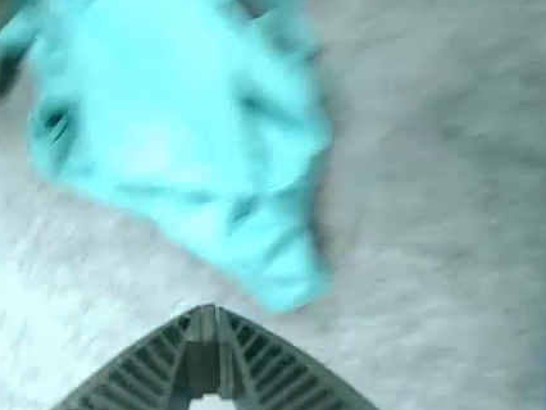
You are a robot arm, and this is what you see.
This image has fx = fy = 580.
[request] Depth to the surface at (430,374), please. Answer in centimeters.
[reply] 25.5
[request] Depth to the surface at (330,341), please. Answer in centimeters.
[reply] 25.8
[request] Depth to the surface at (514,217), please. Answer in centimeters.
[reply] 24.8
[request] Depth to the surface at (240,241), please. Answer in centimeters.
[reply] 22.4
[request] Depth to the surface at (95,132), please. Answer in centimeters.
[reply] 23.1
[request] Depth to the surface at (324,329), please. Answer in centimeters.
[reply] 25.8
